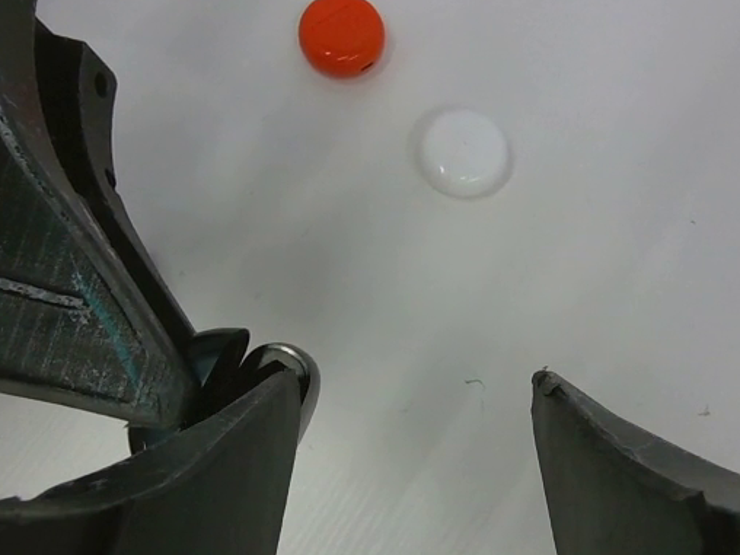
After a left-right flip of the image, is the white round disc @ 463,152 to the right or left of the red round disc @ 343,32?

left

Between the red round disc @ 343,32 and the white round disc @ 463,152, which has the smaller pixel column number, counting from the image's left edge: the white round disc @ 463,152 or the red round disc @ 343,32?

the red round disc

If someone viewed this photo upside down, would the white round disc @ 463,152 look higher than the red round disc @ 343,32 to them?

yes

